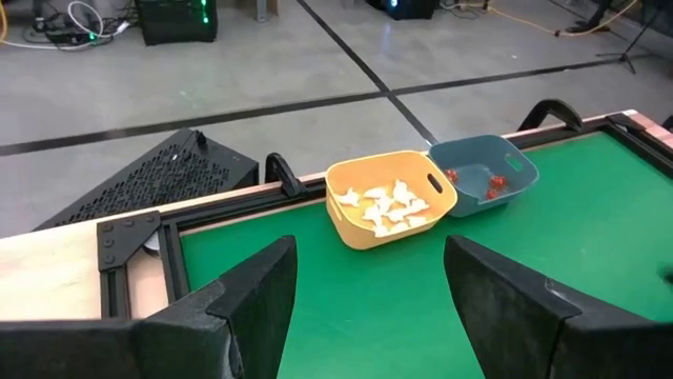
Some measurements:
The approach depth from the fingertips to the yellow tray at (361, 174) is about 340 mm.
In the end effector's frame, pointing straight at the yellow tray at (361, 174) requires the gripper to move down.
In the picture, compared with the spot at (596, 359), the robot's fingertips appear higher.
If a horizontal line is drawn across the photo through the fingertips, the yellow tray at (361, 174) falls above it.
